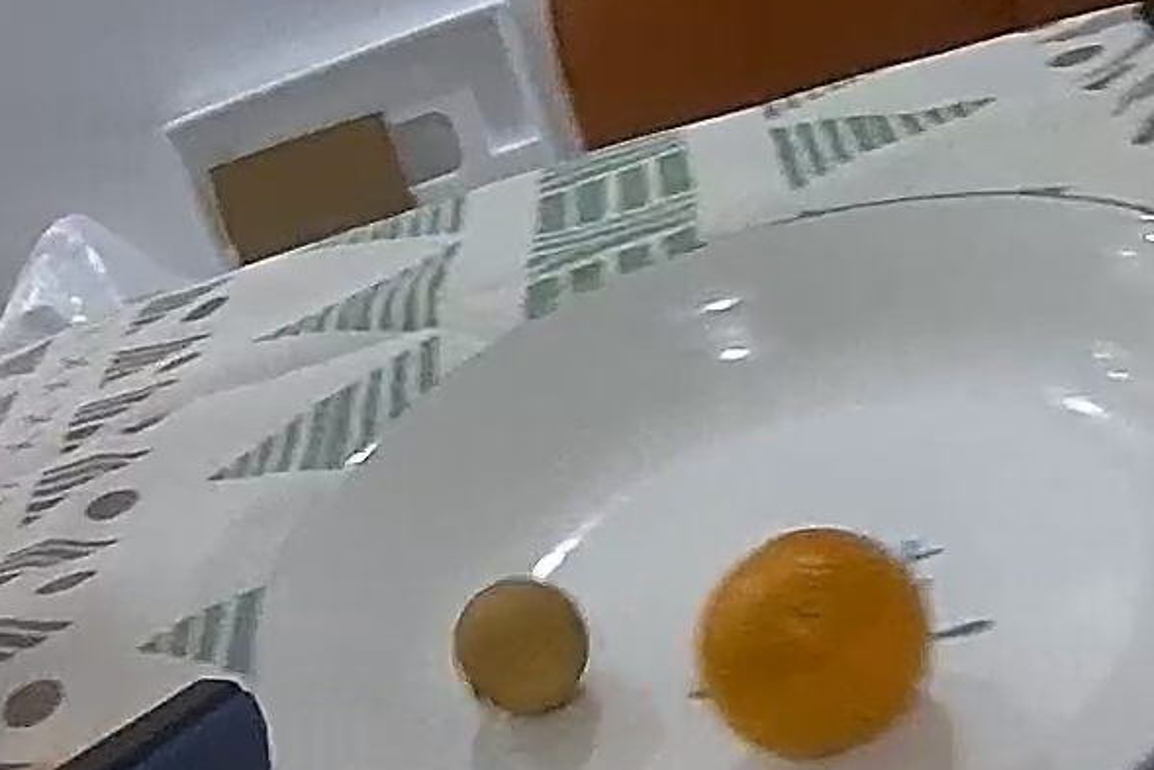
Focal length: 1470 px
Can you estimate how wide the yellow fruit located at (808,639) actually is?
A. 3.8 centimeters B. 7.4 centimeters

A

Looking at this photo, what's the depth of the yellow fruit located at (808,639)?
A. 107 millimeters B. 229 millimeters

B

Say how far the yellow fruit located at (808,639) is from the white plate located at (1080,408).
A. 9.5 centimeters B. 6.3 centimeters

A

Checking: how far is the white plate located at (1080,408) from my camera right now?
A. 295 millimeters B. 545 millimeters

A

